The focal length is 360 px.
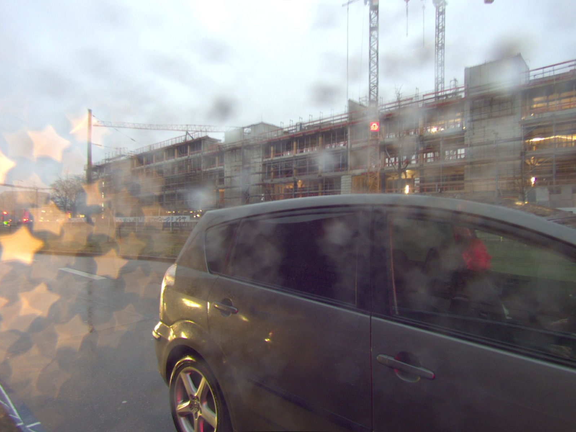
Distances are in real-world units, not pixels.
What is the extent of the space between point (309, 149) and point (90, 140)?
3659 cm

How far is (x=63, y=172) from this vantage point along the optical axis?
99.6 ft

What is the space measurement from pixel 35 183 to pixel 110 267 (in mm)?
34033

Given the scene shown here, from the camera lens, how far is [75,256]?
14.3 metres

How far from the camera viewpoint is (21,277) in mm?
9288

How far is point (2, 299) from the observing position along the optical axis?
6.82 meters

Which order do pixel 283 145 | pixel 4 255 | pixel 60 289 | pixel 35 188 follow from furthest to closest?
pixel 283 145 → pixel 35 188 → pixel 4 255 → pixel 60 289

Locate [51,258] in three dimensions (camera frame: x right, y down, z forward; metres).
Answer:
(-9.24, 1.60, 14.06)

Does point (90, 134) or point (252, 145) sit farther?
point (252, 145)

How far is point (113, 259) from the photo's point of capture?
13.2 meters

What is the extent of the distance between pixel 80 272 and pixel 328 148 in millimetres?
48914

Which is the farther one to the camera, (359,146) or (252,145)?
(252,145)

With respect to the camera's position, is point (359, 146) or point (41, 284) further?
point (359, 146)

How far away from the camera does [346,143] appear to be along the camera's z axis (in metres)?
53.7

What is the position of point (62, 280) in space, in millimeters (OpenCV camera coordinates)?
(-5478, 1531, 8753)

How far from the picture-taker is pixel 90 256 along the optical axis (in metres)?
14.1

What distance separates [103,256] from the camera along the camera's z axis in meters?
13.8

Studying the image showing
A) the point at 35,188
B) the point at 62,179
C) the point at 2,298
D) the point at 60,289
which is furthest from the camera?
the point at 35,188

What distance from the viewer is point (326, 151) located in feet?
183

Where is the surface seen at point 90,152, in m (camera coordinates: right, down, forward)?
(-14.97, -4.66, 27.27)

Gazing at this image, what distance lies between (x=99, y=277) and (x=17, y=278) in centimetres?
208

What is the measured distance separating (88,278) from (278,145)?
5737cm

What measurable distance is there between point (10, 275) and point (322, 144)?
50.6 metres
